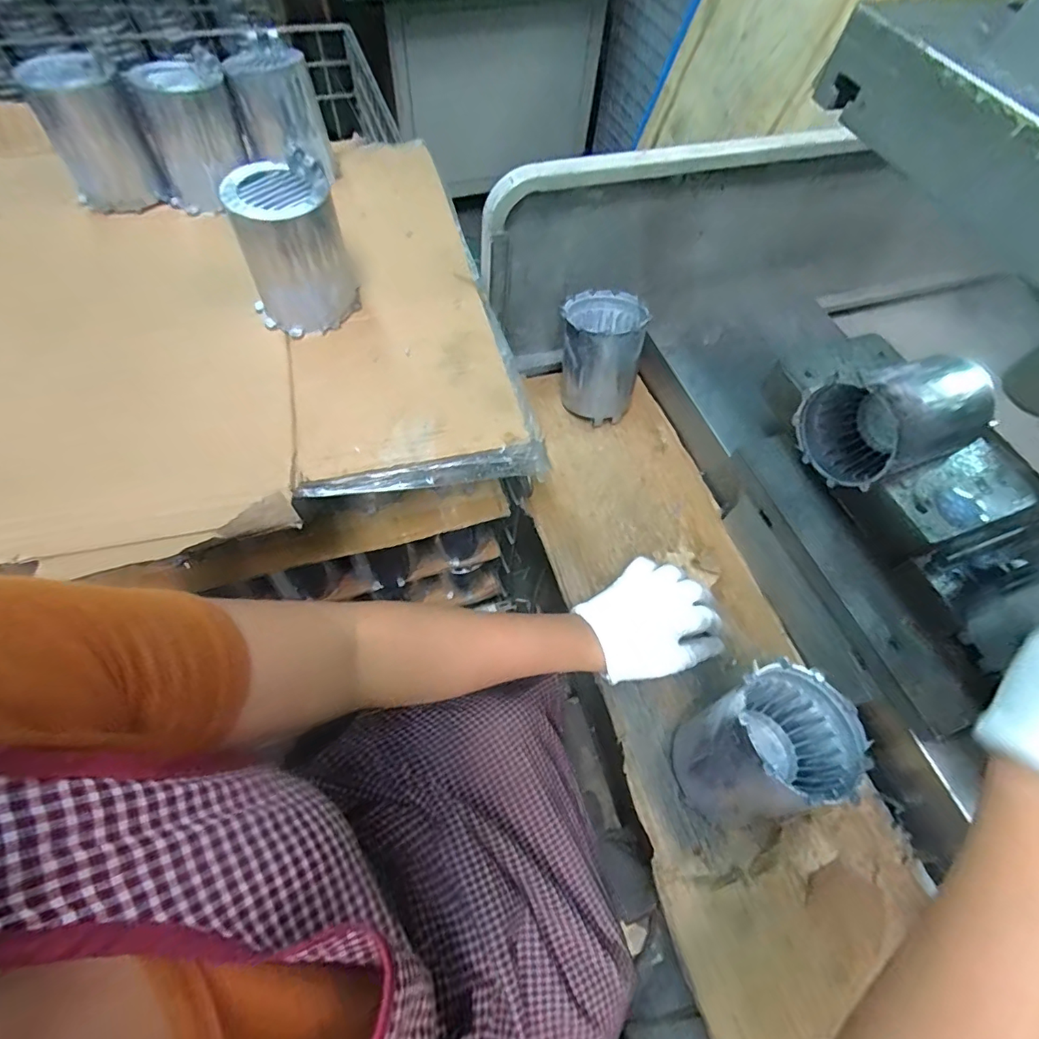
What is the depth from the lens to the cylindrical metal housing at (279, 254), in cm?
48.0
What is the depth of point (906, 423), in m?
0.411
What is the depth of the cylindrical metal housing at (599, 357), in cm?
60.6
